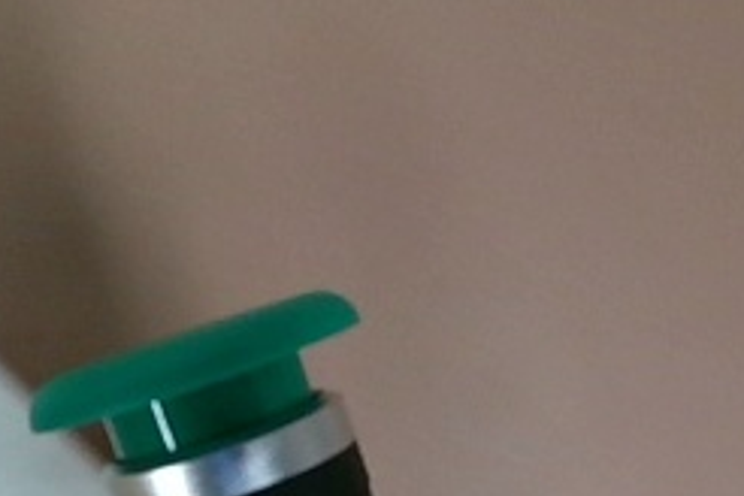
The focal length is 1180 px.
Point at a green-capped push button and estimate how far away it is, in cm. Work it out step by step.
Location: (222, 382)
Edge pixels: (182, 333), (220, 442)
Size in pixels = √((220 − 182)² + (442 − 333)²) = 115 px
Physical size ≈ 1.2 cm
Distance from the camera = focal length × physical size / size in pixels = 1180 × 1.2 / 115 = 12.3 cm
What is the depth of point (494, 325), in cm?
36.2
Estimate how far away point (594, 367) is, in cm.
36.6
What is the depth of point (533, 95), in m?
0.367
